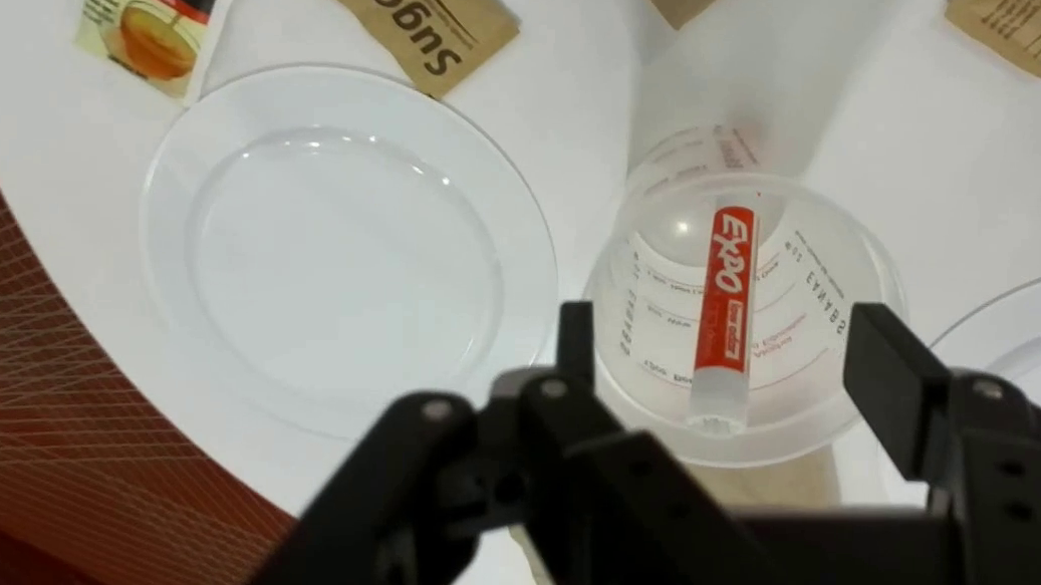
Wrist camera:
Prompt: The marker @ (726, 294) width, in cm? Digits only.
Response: 1.5

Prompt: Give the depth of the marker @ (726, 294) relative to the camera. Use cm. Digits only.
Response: 24.2

